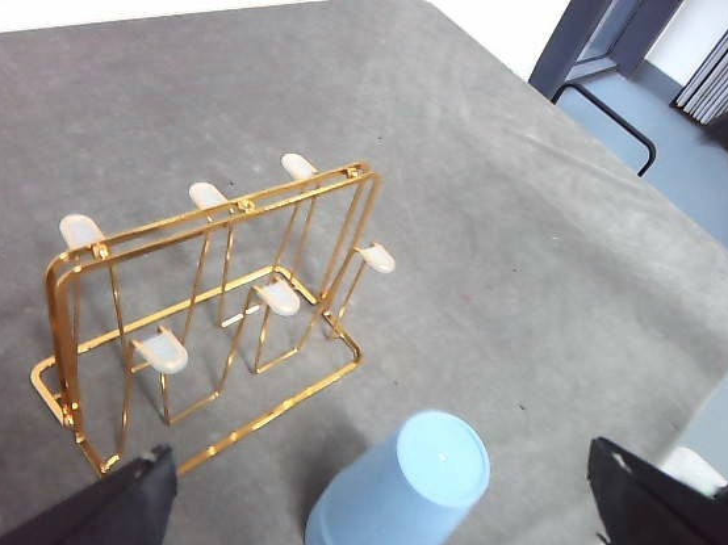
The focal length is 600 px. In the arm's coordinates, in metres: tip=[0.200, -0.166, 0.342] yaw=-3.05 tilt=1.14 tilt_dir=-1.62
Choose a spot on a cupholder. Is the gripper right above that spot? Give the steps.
Cupholder: at (205, 309)
Spot straight below the gripper: below the image
Offset right in the image ≈ -0.079 m
Offset up in the image ≈ 0.303 m
Image right, in the arm's axes = (cos(yaw), sin(yaw)) = (cos(-3.05), sin(-3.05)) = (-0.996, -0.091)
Image up, in the arm's axes = (-sin(yaw), cos(yaw)) = (0.091, -0.996)
Move = offset right × image right + offset up × image up = -0.079 × (-0.996, -0.091) + 0.303 × (0.091, -0.996) = (0.106, -0.295) m
New position = tip + move = (0.200, -0.166) + (0.106, -0.295) = (0.306, -0.461) m
Length of the move = √(0.106² + (-0.295)²) = 0.313 m
Lined up (within 0.02 m)? 0.313 ≥ 0.02, so no
